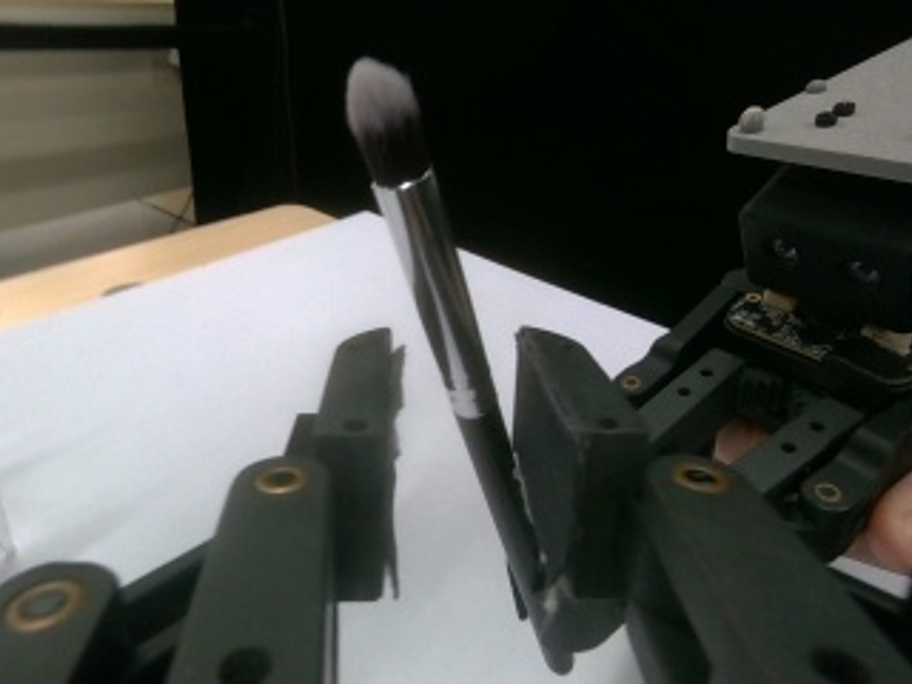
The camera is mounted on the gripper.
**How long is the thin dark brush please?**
0.5 inches

